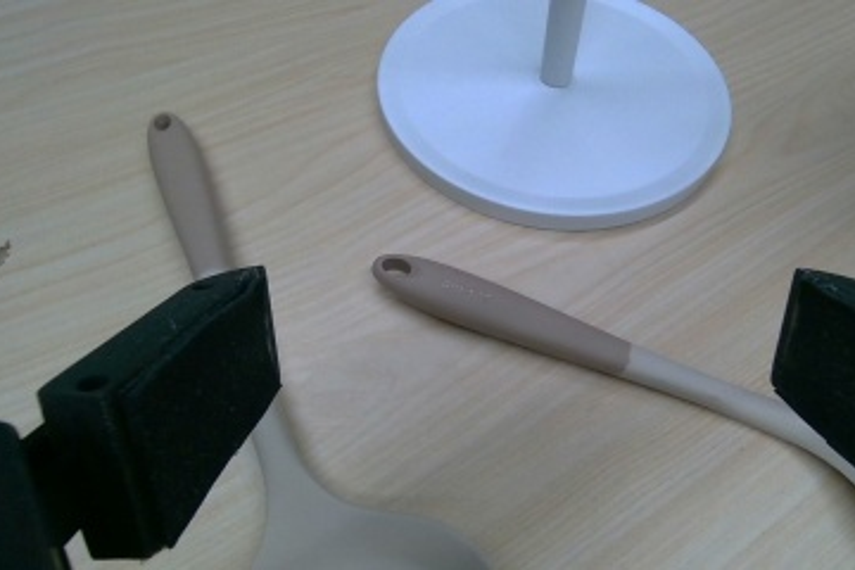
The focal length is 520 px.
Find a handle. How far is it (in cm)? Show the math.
Position in the image: (176, 155)
Opposite edges: (165, 202), (211, 185)
Size in pixels = sqrt((211 - 165)^2 + (202 - 185)^2) = 49 px
Real size ≈ 2.2 cm
Distance from the camera = focal length * real size / size in pixels = 520 * 2.2 / 49 = 23.3 cm
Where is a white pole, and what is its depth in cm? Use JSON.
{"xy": [556, 53], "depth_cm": 28.8}
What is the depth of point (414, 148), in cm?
27.4
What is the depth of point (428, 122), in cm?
28.5
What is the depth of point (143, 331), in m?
0.070
